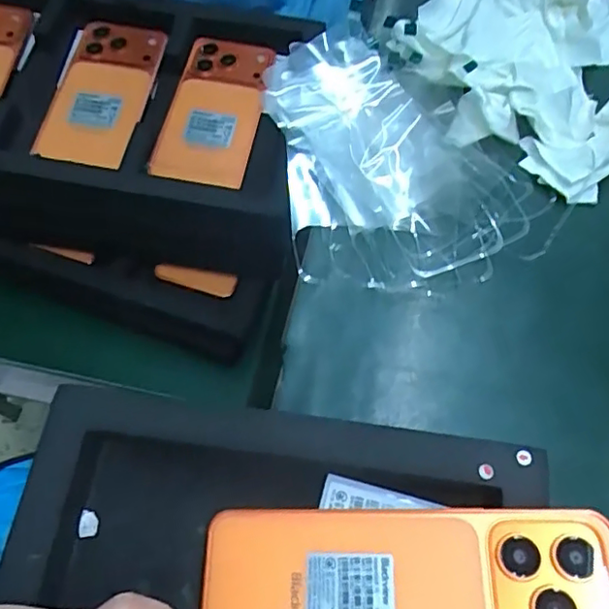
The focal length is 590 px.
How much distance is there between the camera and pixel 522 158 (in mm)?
361

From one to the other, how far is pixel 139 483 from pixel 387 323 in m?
0.15

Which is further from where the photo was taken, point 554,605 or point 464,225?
point 464,225

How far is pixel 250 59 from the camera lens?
500 mm

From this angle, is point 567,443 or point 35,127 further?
point 35,127

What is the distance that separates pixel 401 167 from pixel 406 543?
0.21 meters

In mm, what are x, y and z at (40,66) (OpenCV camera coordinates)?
(-228, -205, 513)

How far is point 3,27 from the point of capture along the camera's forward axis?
0.48 metres

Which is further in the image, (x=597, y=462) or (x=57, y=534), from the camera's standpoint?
(x=597, y=462)

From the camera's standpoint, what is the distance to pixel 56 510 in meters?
0.27

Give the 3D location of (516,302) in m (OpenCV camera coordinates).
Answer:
(0.117, -0.001, 0.328)

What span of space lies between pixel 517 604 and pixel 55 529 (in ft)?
0.65

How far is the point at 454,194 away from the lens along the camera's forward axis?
34.5 centimetres

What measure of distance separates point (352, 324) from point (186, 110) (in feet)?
0.90

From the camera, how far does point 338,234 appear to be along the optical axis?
0.34 m

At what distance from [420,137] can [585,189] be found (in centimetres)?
10.0

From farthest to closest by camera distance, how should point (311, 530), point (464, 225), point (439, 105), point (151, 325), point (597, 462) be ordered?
point (151, 325) → point (439, 105) → point (464, 225) → point (597, 462) → point (311, 530)

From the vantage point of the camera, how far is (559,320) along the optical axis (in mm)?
329

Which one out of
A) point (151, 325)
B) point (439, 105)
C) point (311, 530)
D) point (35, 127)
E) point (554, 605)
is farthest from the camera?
point (151, 325)

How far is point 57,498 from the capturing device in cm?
26.7

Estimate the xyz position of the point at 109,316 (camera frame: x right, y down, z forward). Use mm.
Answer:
(-173, 11, 524)

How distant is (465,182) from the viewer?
34.8 centimetres

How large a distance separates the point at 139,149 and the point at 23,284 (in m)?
0.16
